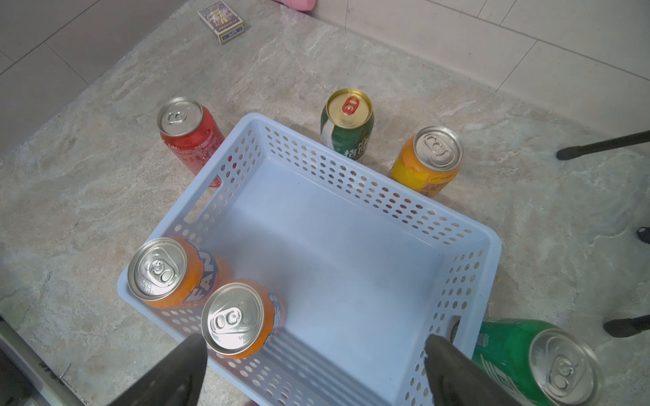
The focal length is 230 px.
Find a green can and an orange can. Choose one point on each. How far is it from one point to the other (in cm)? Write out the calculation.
Green can: at (346, 117), depth ≈ 27.0 cm
Orange can: at (177, 274), depth ≈ 21.0 cm
Gap across the image ≈ 22.8 cm
Depth gap = 27.0 - 21.0 = 6.0 cm
Straight-line distance = √(gap across the image² + depth gap²) = √(22.8² + 6.0²) = 23.6 cm
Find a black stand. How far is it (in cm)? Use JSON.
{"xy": [569, 153], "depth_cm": 35.5}
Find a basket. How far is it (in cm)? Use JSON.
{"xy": [380, 265], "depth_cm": 31.9}
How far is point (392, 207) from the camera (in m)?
0.30
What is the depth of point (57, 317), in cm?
31.2
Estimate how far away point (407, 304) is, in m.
0.30
